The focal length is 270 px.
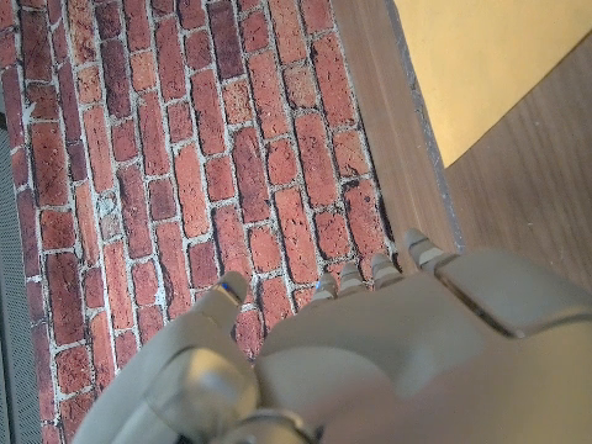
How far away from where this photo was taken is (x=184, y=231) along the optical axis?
580 mm

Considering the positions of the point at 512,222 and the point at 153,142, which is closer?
the point at 512,222

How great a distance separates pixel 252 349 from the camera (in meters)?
0.53

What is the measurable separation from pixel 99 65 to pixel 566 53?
828mm

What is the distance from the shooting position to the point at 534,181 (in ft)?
0.45

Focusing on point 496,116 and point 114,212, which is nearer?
point 496,116

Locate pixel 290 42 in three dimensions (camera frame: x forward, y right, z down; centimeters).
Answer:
(57.9, -0.9, -34.1)

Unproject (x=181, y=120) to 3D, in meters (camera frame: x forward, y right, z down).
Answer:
(0.605, -0.241, -0.199)

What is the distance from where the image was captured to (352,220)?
52.0 centimetres

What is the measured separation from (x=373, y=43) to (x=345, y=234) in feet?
0.94

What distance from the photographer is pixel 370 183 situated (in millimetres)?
521

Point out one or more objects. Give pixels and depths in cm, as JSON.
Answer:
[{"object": "felt sheet", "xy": [501, 56], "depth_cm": 14.2}]

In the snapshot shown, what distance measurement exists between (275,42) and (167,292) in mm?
527

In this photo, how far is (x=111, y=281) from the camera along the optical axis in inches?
23.85

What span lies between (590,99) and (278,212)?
18.49 inches

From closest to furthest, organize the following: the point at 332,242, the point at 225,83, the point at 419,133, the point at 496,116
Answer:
the point at 496,116 → the point at 419,133 → the point at 332,242 → the point at 225,83

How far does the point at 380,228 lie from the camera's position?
510 millimetres

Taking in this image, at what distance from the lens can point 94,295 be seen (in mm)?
621
